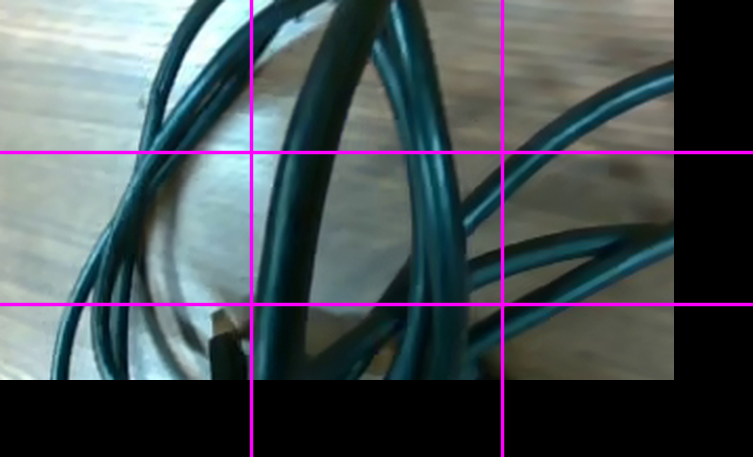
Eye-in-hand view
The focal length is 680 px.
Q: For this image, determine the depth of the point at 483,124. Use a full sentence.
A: The photo places the point at 483,124 at a depth of 17.3 cm.
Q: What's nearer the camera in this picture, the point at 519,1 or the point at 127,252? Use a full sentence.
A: Comparing the point at 519,1 and the point at 127,252, the smaller distance from the camera belongs to the point at 519,1.
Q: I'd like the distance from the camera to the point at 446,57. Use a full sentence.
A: Seen from the camera, the point at 446,57 lies at a depth of 17.8 cm.
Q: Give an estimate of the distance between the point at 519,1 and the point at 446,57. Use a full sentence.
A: Taking depth into account, the point at 519,1 and the point at 446,57 are 2.1 cm apart.
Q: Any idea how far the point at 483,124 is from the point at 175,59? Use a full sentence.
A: The real-world distance between the point at 483,124 and the point at 175,59 is approximately 9.7 cm.
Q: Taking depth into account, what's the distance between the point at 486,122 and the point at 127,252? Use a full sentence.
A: The point at 486,122 and the point at 127,252 sit about 11.6 cm from each other.
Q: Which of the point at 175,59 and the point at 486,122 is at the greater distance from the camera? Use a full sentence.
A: Given the point at 175,59 and the point at 486,122, the farther one from the lens is the point at 175,59.
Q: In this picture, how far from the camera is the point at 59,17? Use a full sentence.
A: From the viewpoint of this photo, the point at 59,17 is 24.0 cm away.
